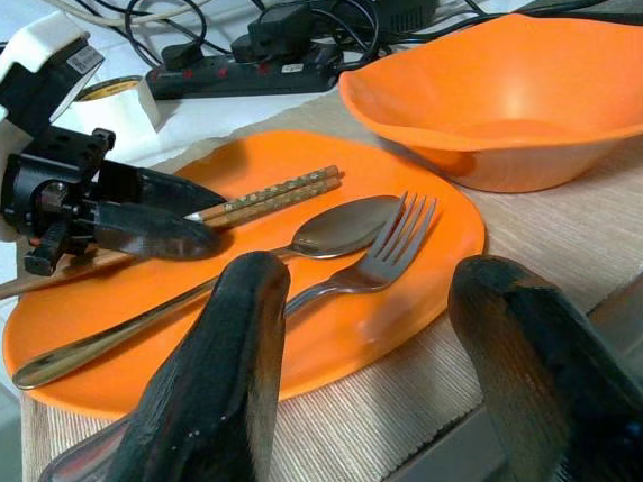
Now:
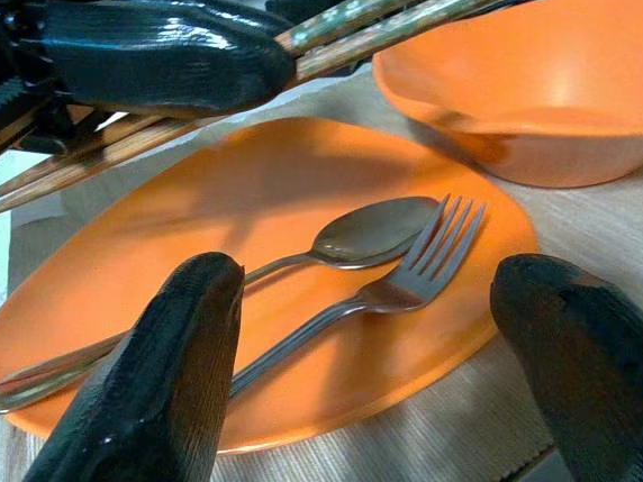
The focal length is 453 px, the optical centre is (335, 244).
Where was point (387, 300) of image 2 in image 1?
[356, 282]
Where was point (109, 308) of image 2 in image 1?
[114, 301]
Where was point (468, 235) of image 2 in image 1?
[424, 225]
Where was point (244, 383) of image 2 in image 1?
hidden
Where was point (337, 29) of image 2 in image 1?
moved
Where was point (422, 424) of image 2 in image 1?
[386, 382]
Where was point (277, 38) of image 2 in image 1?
moved
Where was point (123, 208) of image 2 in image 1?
hidden
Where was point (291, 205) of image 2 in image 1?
[275, 208]
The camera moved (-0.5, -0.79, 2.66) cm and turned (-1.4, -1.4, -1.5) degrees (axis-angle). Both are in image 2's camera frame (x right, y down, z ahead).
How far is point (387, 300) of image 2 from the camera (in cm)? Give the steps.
Match in image 1: (356, 282)
Lens distortion: small
Corrected for the turn = (356, 282) rotated by (1.4, 1.4, 1.5) degrees = (366, 272)
Disparity in y = 272 - 300 = -28 px
Pixels from centre = 272 - 244 = 28 px
Depth = (focal length * move down - pixels from centre * move ahead) / disparity = (453 * (-0.79) - 28 * 2.66) / (-28) = (-357.87 - 74.48) / (-28) = -432.35 / (-28) = 15.4 cm
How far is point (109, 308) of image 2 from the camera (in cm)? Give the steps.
Match in image 1: (114, 301)
Lens distortion: small
Corrected for the turn = (114, 301) rotated by (1.4, 1.4, 1.5) degrees = (127, 284)
Disparity in y = 284 - 308 = -24 px
Pixels from centre = 284 - 244 = 40 px
Depth = (focal length * move down - pixels from centre * move ahead) / disparity = (453 * (-0.79) - 40 * 2.66) / (-24) = (-357.87 - 106.4) / (-24) = -464.27 / (-24) = 19.3 cm
